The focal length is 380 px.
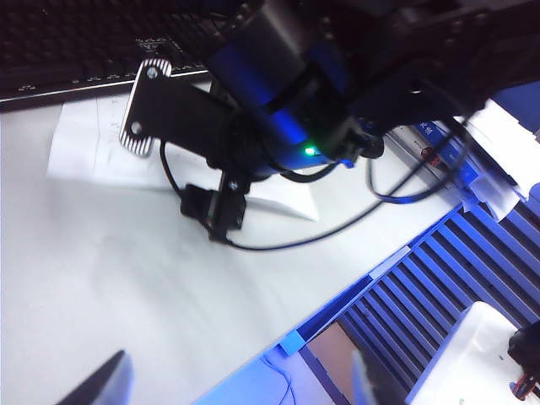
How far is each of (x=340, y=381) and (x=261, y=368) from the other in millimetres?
249

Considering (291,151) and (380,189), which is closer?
(291,151)

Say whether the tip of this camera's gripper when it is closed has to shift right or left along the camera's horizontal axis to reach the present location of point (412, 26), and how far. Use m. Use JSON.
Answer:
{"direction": "right", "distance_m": 0.077}

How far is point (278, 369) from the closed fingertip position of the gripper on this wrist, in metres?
1.05

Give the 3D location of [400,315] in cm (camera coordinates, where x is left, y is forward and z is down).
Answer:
(-36.3, 113.3, 33.2)

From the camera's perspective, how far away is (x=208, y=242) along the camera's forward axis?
36.9 cm

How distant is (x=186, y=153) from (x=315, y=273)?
20.0cm

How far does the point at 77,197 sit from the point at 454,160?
595mm

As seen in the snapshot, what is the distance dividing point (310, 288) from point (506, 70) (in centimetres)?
25.5

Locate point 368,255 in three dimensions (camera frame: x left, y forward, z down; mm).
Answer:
(-111, 465, 63)

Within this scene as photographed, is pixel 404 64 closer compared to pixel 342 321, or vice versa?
pixel 404 64

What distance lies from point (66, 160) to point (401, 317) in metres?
1.03

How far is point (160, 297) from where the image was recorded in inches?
12.16

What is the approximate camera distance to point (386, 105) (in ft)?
0.73

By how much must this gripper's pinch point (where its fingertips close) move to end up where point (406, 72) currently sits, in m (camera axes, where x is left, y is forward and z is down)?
(-0.079, 0.113, -0.108)

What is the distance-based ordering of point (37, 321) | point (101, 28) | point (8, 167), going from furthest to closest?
1. point (101, 28)
2. point (8, 167)
3. point (37, 321)

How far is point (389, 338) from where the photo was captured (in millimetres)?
1173

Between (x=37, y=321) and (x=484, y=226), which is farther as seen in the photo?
(x=484, y=226)

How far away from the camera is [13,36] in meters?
0.39

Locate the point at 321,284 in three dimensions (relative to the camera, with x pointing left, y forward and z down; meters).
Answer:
(-0.045, 0.397, 0.084)

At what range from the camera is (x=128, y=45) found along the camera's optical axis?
1.552 ft

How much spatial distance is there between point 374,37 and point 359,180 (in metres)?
0.38

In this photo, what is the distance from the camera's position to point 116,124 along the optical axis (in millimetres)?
425

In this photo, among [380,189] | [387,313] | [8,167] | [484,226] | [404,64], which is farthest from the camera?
[387,313]

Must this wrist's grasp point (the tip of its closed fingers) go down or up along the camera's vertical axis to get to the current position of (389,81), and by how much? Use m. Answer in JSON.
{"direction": "up", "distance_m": 0.105}

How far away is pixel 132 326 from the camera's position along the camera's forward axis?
0.28 metres

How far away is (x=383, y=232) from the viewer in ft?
1.68
